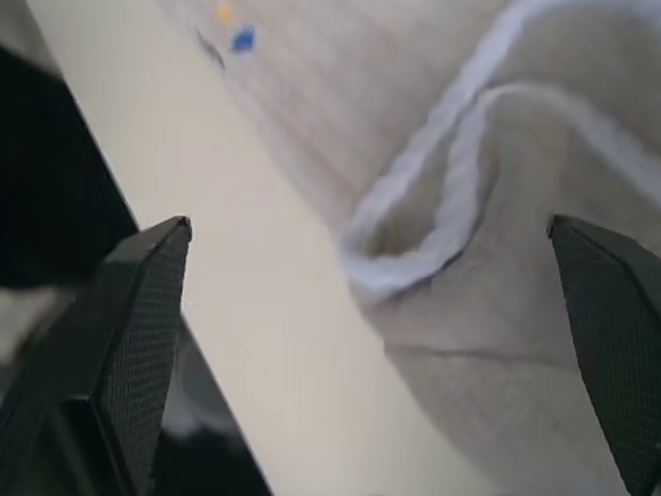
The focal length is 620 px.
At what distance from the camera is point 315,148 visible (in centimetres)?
25.9

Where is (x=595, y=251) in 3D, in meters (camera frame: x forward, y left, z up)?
(0.111, -0.047, 0.000)

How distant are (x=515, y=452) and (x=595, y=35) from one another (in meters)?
0.136

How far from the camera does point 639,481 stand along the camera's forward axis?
0.302ft

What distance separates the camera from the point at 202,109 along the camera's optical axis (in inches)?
12.26

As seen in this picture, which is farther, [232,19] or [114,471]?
[232,19]

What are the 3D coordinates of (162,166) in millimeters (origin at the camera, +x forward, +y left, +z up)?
(326, 89, 44)

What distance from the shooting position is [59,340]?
8.8cm

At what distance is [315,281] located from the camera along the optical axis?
0.262 m

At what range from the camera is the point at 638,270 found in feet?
0.327

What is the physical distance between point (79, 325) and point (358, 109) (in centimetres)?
17.0

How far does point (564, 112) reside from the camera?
190 mm

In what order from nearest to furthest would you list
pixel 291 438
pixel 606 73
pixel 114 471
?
pixel 114 471 → pixel 606 73 → pixel 291 438

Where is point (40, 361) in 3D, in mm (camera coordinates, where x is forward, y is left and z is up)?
(84, 40, -15)

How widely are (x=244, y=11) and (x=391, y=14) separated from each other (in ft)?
0.304

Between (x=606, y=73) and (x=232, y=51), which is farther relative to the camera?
(x=232, y=51)

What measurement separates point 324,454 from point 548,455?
8.9 centimetres

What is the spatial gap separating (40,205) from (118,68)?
1.191 ft

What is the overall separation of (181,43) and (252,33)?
0.059m

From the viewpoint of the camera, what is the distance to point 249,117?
0.952 ft

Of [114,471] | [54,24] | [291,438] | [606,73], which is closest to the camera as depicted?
[114,471]

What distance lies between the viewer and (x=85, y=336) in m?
0.089

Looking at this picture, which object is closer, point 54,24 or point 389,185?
point 389,185
